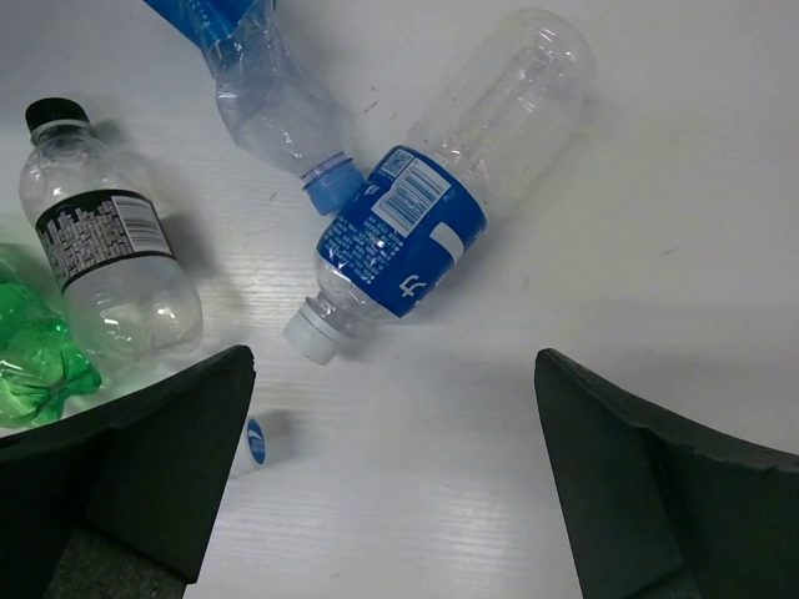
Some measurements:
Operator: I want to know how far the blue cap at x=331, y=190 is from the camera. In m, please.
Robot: 0.267
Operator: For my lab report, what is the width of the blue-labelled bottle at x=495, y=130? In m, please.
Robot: 0.059
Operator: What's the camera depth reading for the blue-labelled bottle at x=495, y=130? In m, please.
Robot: 0.293
